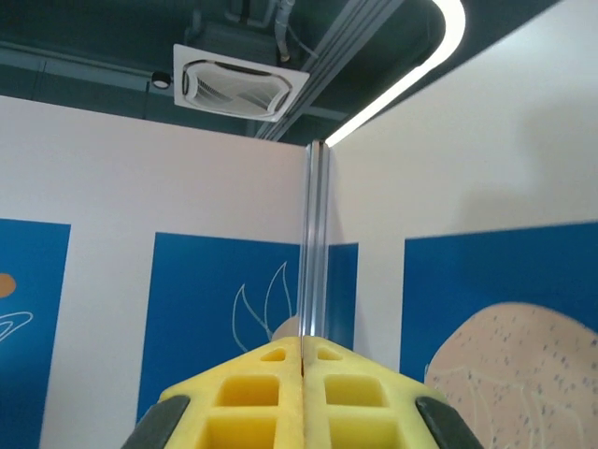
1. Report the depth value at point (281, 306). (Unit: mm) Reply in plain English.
Along the camera's viewing axis, point (281, 306) is 656 millimeters out.
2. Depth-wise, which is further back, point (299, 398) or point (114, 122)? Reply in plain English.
Looking at point (299, 398) and point (114, 122), the one further back is point (114, 122).
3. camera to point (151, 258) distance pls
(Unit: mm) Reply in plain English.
Point (151, 258) lies at roughly 594 millimeters from the camera.
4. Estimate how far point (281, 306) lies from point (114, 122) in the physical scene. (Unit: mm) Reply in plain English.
The estimated distance from point (281, 306) to point (114, 122) is 418 millimeters.
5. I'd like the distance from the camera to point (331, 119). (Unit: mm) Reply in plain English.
The range from the camera to point (331, 119) is 3697 millimeters.
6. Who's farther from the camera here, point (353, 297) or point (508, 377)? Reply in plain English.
Between point (353, 297) and point (508, 377), the more distant from the lens is point (353, 297).
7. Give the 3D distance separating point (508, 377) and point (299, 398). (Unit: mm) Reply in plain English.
The 3D distance between point (508, 377) and point (299, 398) comes to 313 millimeters.
